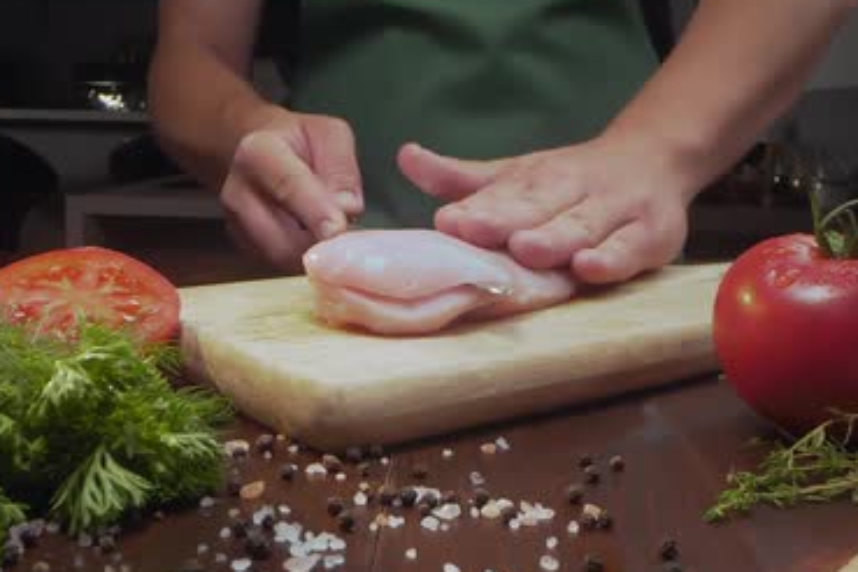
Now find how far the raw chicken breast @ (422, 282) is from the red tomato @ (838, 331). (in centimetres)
21.4 cm
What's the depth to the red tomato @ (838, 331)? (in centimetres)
74.2 cm
